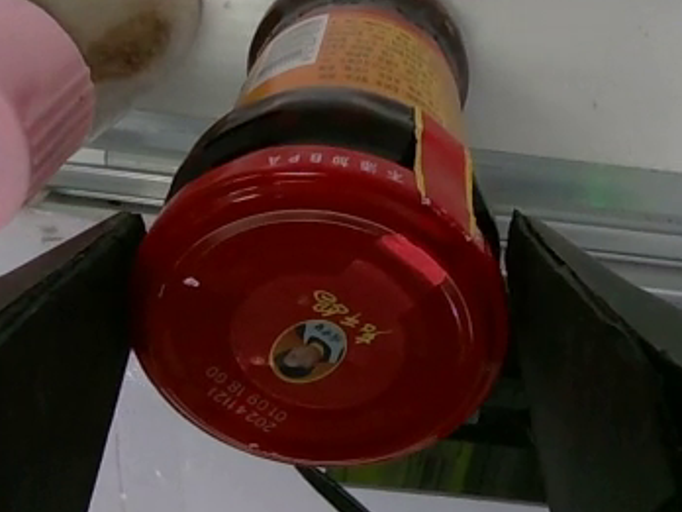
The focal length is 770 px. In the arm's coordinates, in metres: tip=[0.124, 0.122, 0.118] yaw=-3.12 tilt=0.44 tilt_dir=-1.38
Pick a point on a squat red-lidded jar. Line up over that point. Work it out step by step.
Squat red-lidded jar: at (322, 297)
Where the gripper would land: (326, 232)
Offset right in the image ≈ 0.003 m
Offset up in the image ≈ 0.007 m, ignoring height (the point only appears below the landing spot because of the viewpoint)
Image right, in the arm's axes = (cos(yaw), sin(yaw)) = (cos(-3.12), sin(-3.12)) = (-1.000, -0.022)
Image up, in the arm's axes = (-sin(yaw), cos(yaw)) = (0.022, -1.000)
Move = offset right × image right + offset up × image up = 0.003 × (-1.000, -0.022) + 0.007 × (0.022, -1.000) = (-0.003, -0.007) m
Goal = tip + move = (0.124, 0.122) + (-0.003, -0.007) = (0.121, 0.115) m
Length of the move = √((-0.003)² + (-0.007)²) = 0.008 m
Lined up to begin with (within 0.02 m)? 0.008 < 0.02, so yes
